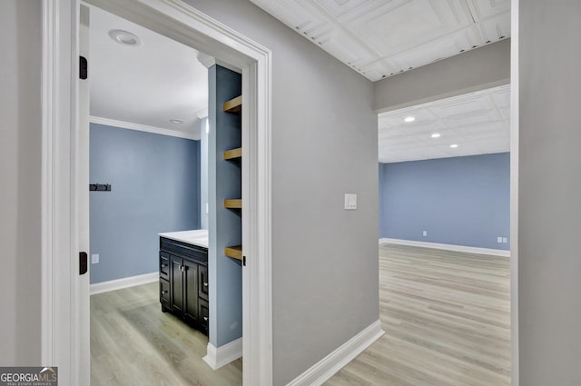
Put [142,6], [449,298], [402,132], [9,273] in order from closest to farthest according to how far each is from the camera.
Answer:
[9,273], [142,6], [449,298], [402,132]

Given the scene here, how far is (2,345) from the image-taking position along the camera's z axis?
774mm

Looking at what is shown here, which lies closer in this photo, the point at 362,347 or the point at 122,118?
the point at 362,347

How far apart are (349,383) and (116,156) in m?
4.28

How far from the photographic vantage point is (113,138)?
4.01 meters

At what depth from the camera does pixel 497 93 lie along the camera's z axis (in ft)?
8.99

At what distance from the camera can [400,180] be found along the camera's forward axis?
8.03 m

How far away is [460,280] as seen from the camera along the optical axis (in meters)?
4.42

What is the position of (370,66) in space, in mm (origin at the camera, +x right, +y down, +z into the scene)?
(684, -1075, 2205)

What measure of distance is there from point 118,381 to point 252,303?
135cm

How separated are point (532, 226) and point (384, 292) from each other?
3.44 metres

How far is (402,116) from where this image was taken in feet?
11.8

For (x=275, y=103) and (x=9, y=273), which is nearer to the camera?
(x=9, y=273)

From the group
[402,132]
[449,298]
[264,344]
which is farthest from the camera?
[402,132]

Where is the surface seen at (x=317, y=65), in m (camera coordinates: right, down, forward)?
(0.20, -0.93, 1.89)

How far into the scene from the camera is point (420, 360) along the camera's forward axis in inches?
84.1

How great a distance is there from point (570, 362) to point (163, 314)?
3.40 m

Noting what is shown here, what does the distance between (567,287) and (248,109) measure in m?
1.47

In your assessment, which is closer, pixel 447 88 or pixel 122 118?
pixel 447 88

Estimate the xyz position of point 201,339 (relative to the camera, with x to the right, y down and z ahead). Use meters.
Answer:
(-0.86, 1.40, 2.48)

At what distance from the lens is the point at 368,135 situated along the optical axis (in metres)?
2.45

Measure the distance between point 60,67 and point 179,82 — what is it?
2062 mm

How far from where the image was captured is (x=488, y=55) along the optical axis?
192 cm
